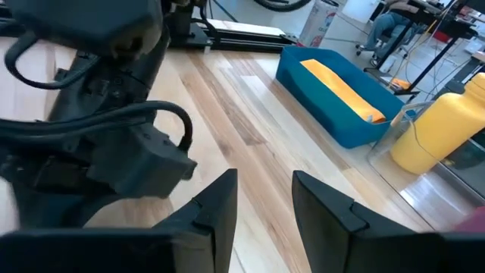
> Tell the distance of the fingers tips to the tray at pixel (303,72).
Close to 409 millimeters.
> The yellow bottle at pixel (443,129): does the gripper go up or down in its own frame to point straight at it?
It's down in the gripper's frame.
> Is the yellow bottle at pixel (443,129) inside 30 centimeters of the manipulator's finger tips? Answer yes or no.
No
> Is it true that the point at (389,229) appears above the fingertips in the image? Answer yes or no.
No.
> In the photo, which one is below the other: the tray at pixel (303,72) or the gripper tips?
In the photo, the gripper tips are below the tray at pixel (303,72).
